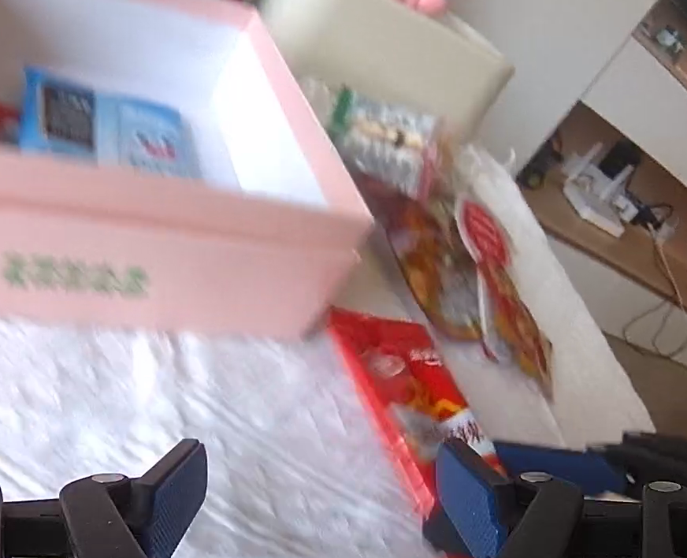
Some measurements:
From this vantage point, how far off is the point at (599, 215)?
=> 167.5 cm
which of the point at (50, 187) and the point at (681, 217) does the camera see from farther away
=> the point at (681, 217)
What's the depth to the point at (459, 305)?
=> 32.3 cm
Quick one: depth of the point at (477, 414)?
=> 28.4 cm
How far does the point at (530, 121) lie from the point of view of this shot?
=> 120.7 cm
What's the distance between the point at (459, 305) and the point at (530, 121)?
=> 101.1 cm
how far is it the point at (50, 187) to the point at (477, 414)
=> 22.0 cm
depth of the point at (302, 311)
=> 24.4 cm
